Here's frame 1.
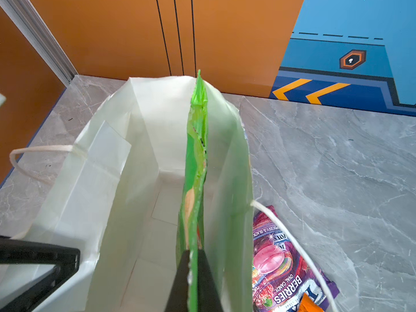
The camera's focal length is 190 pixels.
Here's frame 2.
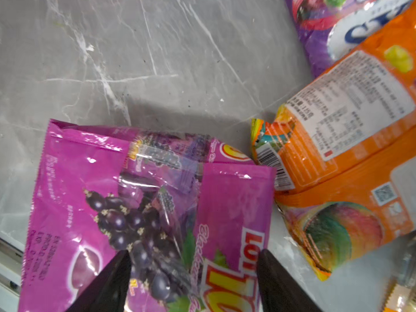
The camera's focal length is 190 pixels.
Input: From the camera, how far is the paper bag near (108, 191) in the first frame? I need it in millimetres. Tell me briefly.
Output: Somewhere near 164 millimeters.
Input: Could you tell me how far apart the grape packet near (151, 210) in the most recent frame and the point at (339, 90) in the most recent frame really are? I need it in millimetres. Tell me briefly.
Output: ~142 millimeters
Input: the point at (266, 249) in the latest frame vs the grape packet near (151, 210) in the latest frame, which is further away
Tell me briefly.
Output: It would be the grape packet near (151, 210) in the latest frame.
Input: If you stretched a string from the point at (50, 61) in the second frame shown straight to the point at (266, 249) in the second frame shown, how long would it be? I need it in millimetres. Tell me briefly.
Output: Around 241 millimeters.
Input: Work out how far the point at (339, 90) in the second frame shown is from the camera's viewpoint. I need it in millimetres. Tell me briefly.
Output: 133 millimeters.
